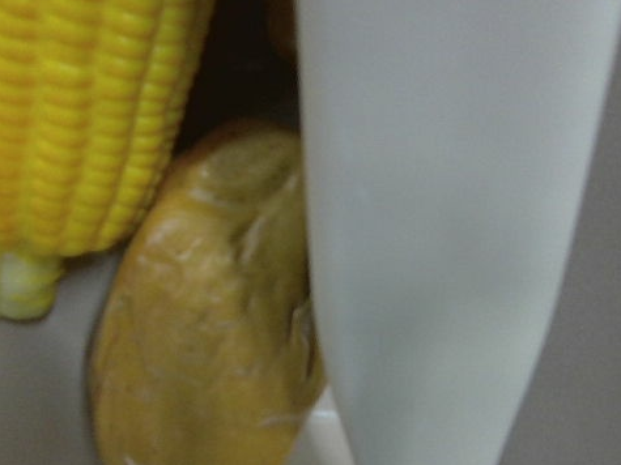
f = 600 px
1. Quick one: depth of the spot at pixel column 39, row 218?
It's about 5.4 in away.
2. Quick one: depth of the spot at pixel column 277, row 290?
It's about 5.4 in away.
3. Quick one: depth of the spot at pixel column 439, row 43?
It's about 3.4 in away.
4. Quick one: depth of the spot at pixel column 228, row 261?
It's about 5.2 in away.
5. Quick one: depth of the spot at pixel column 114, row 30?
It's about 4.6 in away.
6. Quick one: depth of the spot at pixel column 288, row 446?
It's about 5.9 in away.
